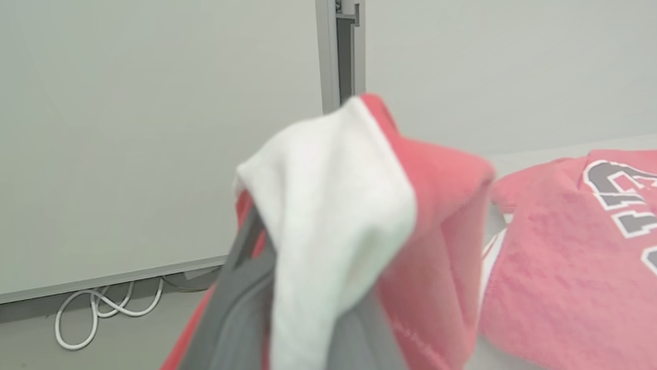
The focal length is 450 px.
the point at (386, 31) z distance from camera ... 0.709 m.
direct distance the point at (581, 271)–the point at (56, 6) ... 0.681 m.
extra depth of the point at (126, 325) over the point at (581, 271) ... 0.568 m.
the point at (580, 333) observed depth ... 0.216 m.
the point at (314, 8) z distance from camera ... 0.668 m.
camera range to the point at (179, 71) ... 0.662 m.
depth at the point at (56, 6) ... 0.583 m.
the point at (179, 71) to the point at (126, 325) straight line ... 0.474 m.
